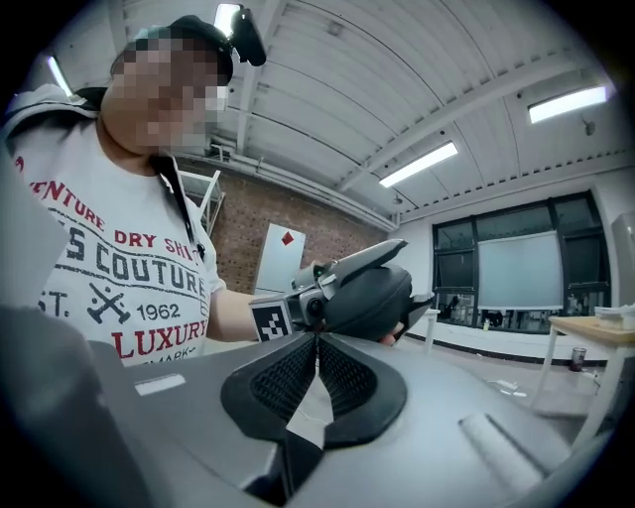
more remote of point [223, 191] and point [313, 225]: point [313, 225]
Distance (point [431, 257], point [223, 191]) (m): 4.32
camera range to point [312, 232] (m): 2.91
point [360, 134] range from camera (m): 1.73
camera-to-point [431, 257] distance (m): 2.89
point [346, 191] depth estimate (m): 3.09
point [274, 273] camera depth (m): 1.82
